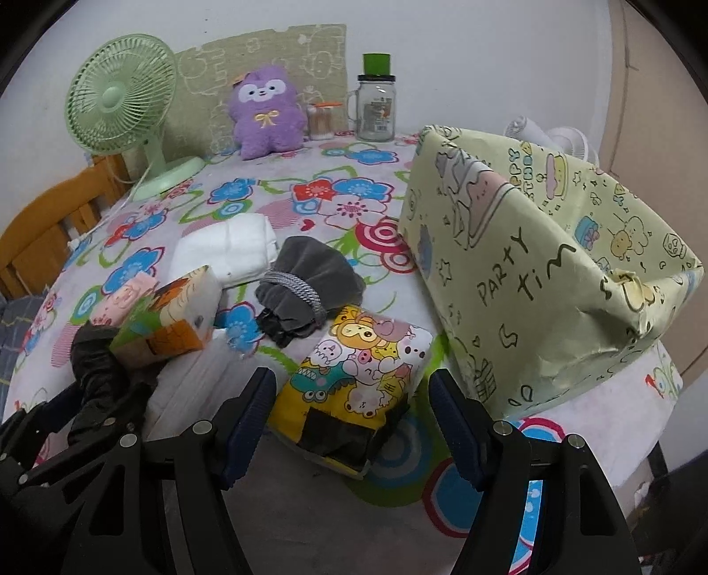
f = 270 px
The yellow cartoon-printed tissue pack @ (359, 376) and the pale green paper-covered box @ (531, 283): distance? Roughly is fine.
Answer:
3 in
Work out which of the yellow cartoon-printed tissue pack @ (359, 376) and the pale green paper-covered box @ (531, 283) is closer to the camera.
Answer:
the pale green paper-covered box
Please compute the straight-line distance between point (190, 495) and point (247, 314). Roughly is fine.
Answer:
5 in
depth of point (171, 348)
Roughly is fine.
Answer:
5 in
